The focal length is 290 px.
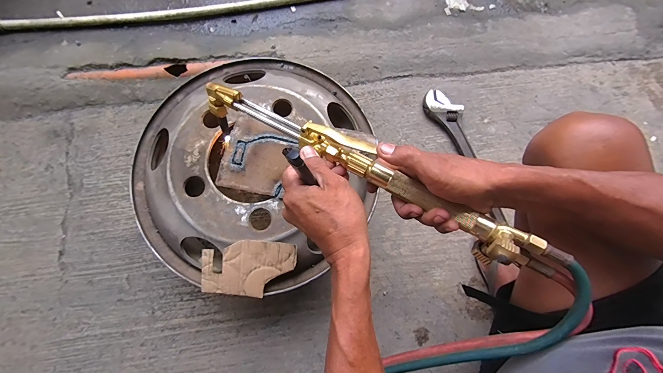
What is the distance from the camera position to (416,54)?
761mm

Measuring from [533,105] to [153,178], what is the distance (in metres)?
0.90

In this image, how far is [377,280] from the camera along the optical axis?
63.8cm

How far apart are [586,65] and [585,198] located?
2.596ft

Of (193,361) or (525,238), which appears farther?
(193,361)

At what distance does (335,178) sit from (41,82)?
0.85 metres

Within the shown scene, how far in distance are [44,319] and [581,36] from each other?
1491mm

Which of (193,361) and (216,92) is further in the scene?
(193,361)

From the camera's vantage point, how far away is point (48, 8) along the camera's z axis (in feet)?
2.53

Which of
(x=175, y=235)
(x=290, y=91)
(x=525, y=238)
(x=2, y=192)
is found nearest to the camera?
(x=525, y=238)

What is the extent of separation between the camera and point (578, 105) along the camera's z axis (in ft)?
2.53

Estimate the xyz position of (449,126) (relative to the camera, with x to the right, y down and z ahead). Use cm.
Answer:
(29.5, -14.9, 71.1)

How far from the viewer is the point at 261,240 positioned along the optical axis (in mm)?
443

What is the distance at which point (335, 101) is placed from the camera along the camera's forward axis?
0.54 m

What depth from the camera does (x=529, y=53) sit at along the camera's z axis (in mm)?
788

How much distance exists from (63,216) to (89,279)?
0.535ft

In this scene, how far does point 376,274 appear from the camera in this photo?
2.106 feet

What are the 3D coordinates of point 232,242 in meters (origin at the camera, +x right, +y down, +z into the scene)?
(-0.154, 0.087, 0.444)

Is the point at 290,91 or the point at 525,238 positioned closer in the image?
the point at 525,238

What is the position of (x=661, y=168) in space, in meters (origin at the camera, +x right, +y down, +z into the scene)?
(0.866, -0.047, 0.751)

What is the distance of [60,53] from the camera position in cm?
72.3

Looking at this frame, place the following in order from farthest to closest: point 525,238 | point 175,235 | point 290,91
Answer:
point 290,91
point 175,235
point 525,238

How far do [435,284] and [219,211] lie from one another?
488mm
